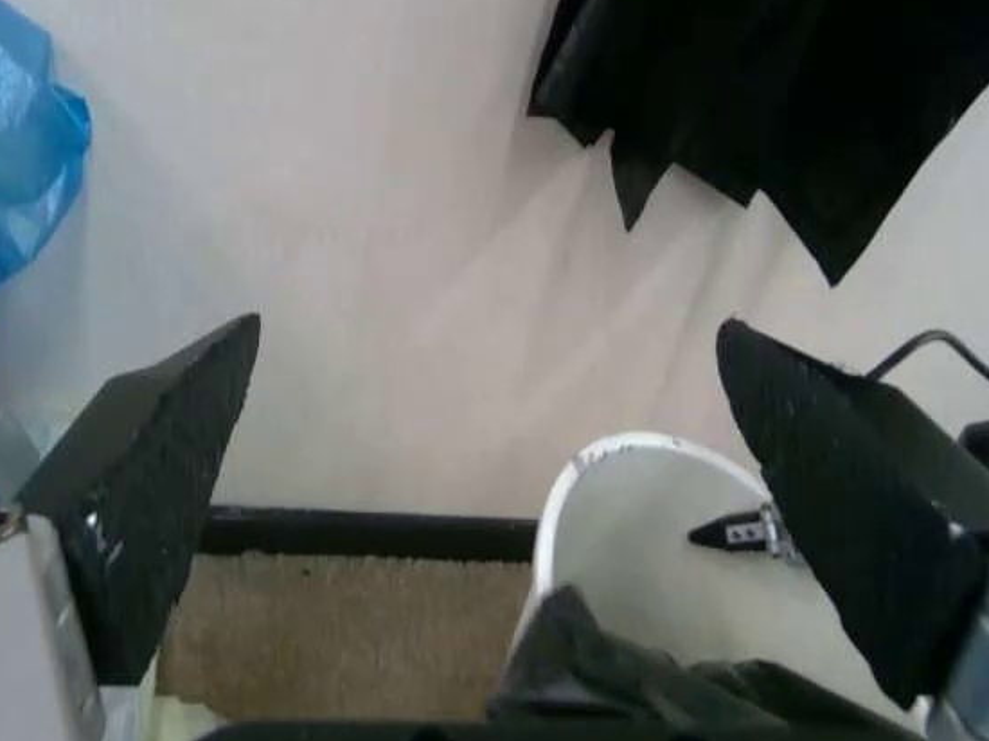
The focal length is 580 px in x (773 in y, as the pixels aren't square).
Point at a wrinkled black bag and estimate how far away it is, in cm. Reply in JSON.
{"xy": [792, 49], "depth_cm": 39.0}
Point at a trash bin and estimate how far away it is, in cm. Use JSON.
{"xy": [624, 504], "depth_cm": 47.0}
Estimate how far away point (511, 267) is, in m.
0.484
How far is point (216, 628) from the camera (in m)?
0.555
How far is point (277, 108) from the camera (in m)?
0.387
